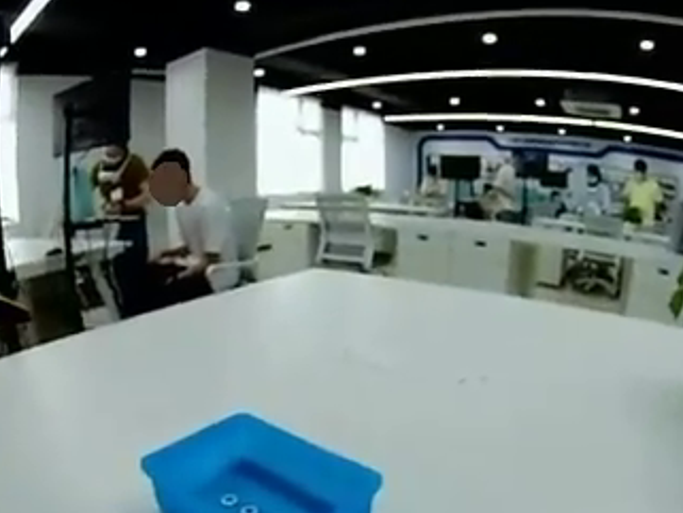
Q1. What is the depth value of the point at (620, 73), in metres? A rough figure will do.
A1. Roughly 3.78 m

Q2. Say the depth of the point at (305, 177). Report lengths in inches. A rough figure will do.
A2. Roughly 240 in

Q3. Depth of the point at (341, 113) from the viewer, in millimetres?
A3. Roughly 5979 mm

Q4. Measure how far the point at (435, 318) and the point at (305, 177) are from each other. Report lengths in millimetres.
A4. Roughly 5366 mm

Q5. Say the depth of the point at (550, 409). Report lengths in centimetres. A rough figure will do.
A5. Roughly 51 cm

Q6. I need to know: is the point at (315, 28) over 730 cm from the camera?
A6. No

